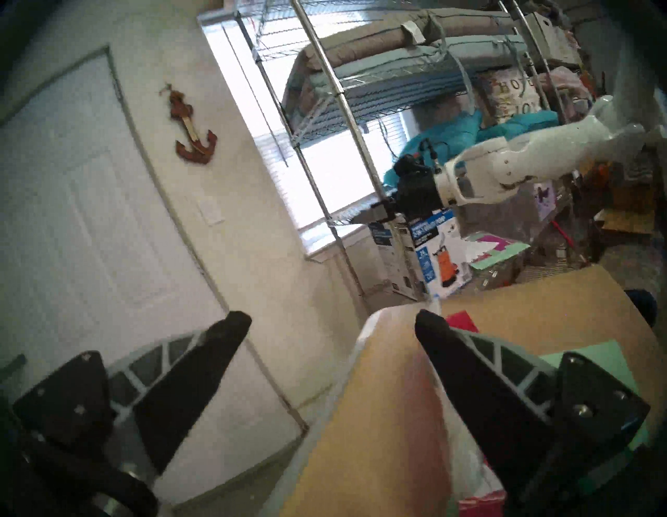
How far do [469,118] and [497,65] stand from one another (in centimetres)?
28.9

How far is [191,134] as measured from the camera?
888 mm

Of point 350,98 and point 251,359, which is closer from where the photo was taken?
point 350,98

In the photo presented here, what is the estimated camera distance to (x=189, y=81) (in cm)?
88.4

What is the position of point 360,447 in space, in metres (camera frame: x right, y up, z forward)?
(0.036, -0.241, 0.296)

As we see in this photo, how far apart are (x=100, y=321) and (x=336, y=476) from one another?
1088mm

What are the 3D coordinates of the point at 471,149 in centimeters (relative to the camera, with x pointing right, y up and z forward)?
(22.8, 17.7, 39.3)

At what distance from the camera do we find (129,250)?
2.900 feet

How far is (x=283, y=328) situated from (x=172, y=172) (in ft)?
2.559

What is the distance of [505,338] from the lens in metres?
0.359

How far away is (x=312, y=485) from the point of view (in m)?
0.264

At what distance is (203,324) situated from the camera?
3.294 ft

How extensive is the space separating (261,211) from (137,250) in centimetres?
51.0

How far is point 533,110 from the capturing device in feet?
3.316

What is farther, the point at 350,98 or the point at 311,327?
the point at 311,327

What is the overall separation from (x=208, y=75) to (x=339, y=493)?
131.1 cm

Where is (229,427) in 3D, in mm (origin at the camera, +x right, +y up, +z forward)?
(-474, -783, 1060)

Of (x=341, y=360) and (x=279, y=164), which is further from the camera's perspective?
(x=341, y=360)

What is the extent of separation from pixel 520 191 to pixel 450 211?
21.87 inches

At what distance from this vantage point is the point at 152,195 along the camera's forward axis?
900 mm

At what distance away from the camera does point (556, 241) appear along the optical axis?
4.936ft
